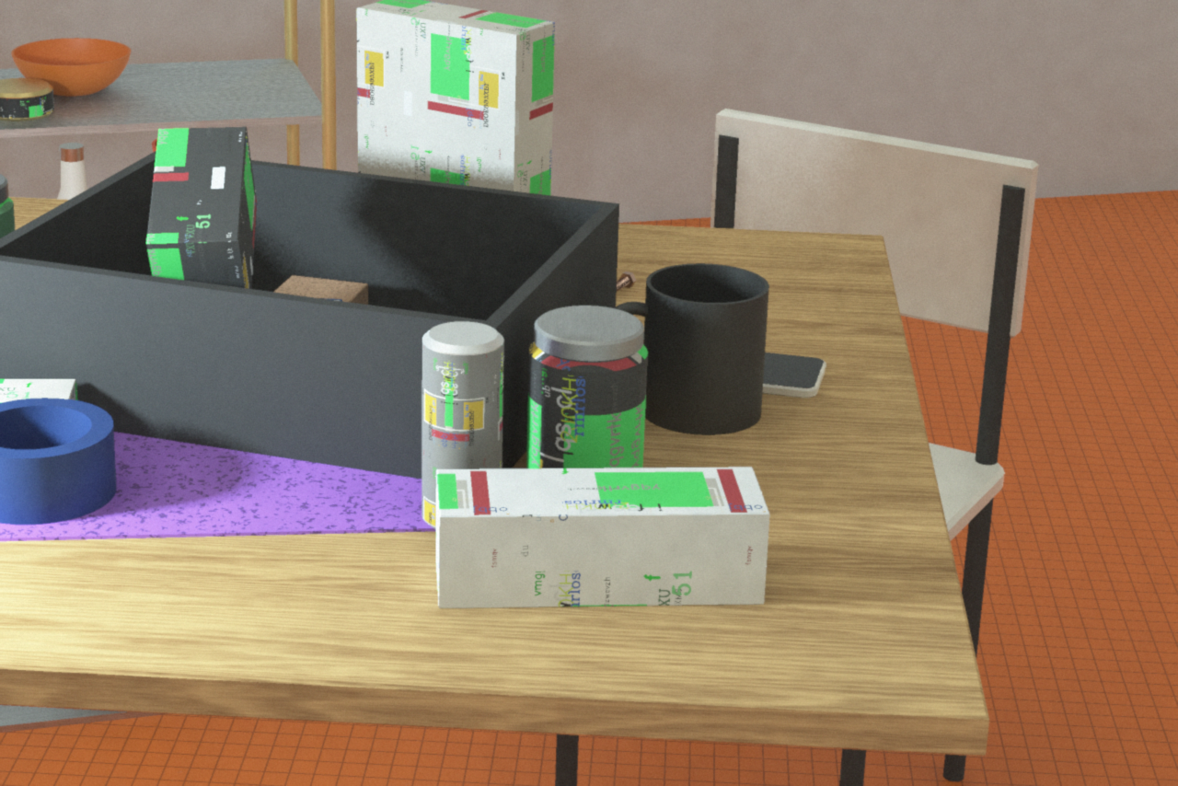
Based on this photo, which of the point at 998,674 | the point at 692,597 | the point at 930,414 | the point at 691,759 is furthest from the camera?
the point at 930,414

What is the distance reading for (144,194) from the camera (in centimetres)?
187.5

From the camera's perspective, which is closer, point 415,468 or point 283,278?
point 415,468

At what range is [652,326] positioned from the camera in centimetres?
168.8

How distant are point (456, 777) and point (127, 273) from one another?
152.6 centimetres

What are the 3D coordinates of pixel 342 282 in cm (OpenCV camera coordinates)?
(-19.8, -8.9, 184.2)

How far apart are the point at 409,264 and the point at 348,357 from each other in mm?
298

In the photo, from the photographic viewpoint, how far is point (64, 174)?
9.484 feet

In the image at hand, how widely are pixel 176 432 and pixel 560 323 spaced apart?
0.30 m

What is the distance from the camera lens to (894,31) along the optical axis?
525.6 cm

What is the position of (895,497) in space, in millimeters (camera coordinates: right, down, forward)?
(214, 73, 1602)

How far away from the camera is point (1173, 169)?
559.7 cm

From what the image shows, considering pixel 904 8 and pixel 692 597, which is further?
pixel 904 8

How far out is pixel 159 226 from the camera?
161.9cm

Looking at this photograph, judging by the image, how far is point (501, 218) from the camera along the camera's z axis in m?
1.83

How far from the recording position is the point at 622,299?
196.5 centimetres

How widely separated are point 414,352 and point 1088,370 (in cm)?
309.7
